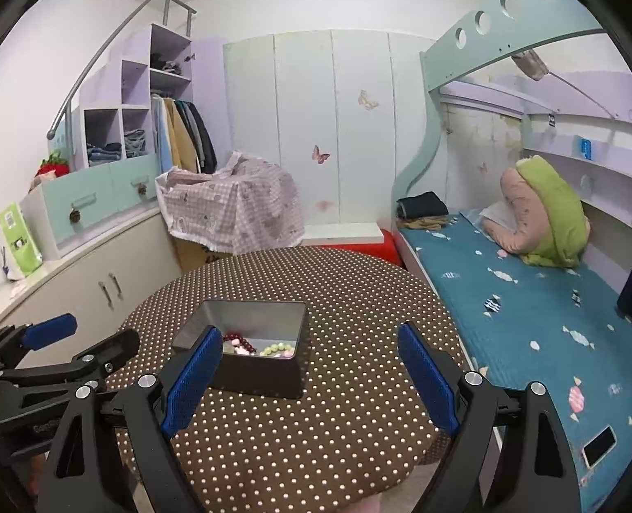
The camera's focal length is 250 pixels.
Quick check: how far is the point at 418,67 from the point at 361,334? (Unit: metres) Approximately 1.876 m
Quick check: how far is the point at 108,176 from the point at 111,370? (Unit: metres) Approximately 1.161 m
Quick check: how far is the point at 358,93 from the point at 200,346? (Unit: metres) Approximately 1.824 m
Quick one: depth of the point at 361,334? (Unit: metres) Approximately 0.337 m
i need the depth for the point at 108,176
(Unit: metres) Approximately 0.801 m
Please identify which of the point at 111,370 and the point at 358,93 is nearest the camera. The point at 111,370
